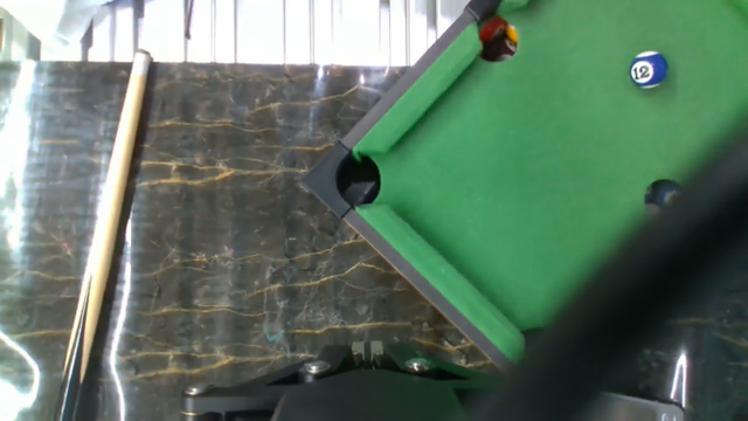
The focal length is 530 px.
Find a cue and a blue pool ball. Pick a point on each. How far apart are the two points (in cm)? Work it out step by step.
Cue: at (115, 185), depth ~ 41.2 cm
Blue pool ball: at (648, 71), depth ~ 37.5 cm
Offset in the image plane ~ 40.3 cm
Depth offset = 41.2 - 37.5 = 3.7 cm
Straight-line distance = sqrt(offset in the image plane**2 + depth offset**2) = sqrt(40.3**2 + 3.7**2) = 40.5 cm
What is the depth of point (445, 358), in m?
0.423
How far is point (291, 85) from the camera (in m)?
0.430
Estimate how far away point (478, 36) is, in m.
0.376
